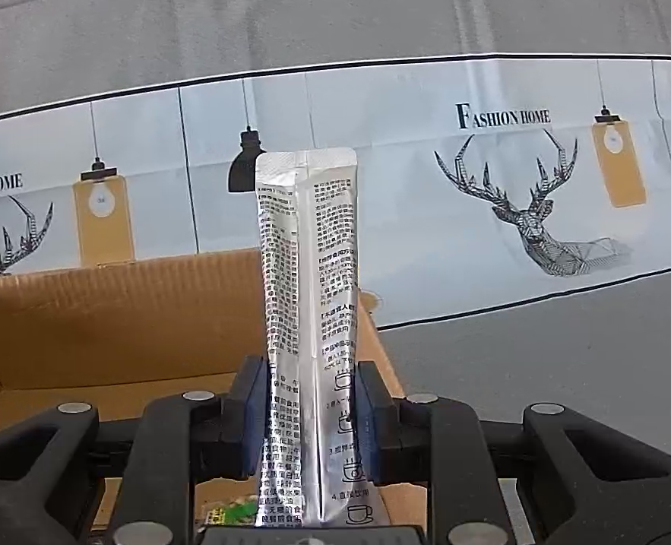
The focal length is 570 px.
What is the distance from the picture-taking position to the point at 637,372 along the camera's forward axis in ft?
1.399

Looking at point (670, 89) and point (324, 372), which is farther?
point (670, 89)

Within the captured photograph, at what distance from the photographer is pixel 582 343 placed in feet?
1.536

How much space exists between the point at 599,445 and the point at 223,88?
57.2cm

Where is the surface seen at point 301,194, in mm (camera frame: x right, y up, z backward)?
(-7, 15, -111)

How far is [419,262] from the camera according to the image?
23.96 inches

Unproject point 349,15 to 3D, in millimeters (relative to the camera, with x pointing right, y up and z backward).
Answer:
(18, 287, -591)

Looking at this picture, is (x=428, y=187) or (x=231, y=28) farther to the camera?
(x=428, y=187)

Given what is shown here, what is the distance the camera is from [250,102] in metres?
0.588

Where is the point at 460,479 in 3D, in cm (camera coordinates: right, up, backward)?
(1.7, -2.8, -7.3)

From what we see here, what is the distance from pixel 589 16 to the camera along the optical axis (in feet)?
2.106

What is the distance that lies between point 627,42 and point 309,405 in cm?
75.3

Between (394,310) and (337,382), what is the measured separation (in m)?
0.424

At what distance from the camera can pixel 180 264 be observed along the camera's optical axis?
37.3 cm

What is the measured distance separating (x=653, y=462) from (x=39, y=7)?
67.2 cm

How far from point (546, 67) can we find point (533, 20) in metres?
0.061

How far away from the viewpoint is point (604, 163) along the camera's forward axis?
66.1cm

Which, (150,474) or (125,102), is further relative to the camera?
(125,102)

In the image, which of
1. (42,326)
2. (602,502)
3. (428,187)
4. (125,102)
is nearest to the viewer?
(602,502)

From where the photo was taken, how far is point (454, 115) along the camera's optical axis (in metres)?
0.627

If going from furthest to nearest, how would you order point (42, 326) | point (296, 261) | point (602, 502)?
point (42, 326)
point (296, 261)
point (602, 502)

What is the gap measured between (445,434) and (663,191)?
73.1 cm

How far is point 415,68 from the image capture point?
613 mm
